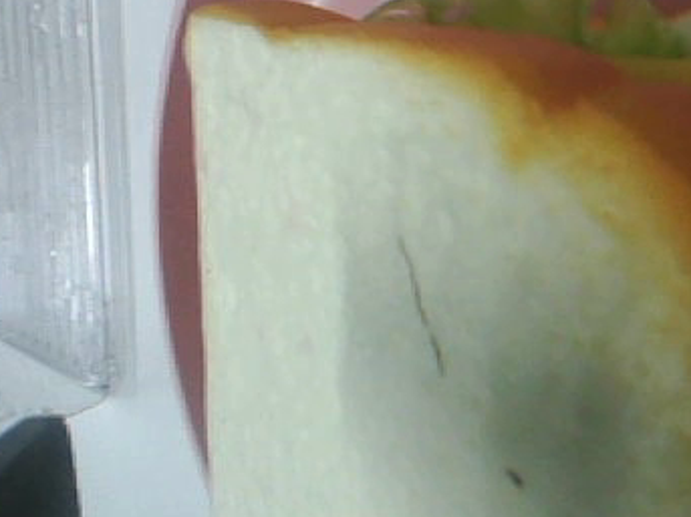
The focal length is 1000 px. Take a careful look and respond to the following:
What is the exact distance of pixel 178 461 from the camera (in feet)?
1.057

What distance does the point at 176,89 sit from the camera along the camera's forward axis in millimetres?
231

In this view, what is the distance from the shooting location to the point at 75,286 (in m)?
0.355

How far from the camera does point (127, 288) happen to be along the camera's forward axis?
12.97 inches

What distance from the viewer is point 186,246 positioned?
242 mm

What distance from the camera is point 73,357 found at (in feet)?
1.189

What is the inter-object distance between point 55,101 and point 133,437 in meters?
0.116

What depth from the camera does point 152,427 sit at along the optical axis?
1.087ft

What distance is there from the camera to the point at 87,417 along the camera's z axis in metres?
0.365

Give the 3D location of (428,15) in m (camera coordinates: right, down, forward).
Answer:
(0.015, -0.044, 0.179)

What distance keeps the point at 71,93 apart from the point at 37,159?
3.8cm

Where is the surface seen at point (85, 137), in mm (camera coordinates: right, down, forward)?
(-85, -40, 334)

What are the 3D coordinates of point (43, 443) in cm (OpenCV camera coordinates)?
(-3.2, 2.0, 11.1)

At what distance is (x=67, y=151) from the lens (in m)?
0.343

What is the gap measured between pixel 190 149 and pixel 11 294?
0.614 feet

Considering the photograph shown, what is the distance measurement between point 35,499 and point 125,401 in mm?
238
